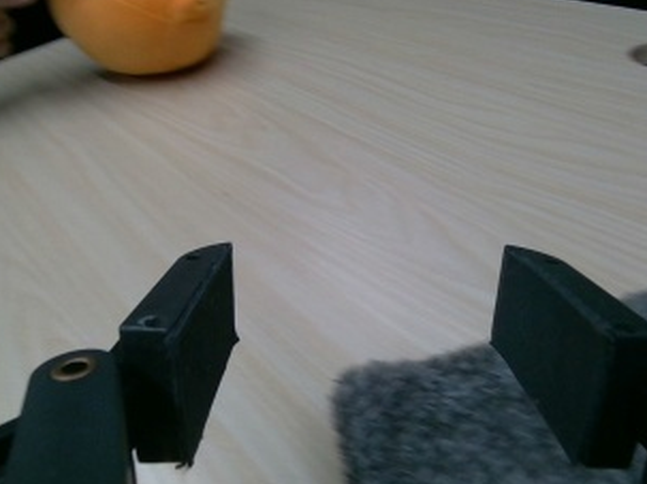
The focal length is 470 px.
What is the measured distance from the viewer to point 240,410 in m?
0.19

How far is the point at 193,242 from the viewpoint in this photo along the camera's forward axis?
26.4 centimetres

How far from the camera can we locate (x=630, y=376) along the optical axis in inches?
2.71

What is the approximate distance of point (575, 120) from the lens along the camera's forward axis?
1.005 feet

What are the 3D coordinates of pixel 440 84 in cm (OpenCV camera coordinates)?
(9.2, -12.4, 36.2)

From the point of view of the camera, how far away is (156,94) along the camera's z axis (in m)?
0.41

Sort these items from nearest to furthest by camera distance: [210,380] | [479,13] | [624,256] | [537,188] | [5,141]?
[210,380] < [624,256] < [537,188] < [5,141] < [479,13]

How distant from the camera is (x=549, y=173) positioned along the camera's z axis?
27.0 cm

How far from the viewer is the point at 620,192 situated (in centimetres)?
25.2

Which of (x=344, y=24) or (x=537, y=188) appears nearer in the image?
(x=537, y=188)

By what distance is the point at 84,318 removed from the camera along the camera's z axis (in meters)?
0.23

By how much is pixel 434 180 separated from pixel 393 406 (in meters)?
0.16

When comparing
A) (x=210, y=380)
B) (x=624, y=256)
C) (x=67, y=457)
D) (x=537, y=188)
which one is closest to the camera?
(x=67, y=457)

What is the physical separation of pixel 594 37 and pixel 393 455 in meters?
0.40

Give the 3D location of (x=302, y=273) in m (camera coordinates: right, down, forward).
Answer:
(-0.011, 0.016, 0.237)

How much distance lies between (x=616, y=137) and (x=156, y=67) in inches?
14.49

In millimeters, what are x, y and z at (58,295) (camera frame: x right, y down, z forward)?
(-141, 29, 245)

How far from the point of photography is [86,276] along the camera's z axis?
0.830 feet

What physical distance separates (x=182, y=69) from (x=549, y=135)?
0.33 meters

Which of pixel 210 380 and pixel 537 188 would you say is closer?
pixel 210 380

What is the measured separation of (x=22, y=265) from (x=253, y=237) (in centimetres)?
13.6

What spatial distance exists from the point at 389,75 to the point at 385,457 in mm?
313
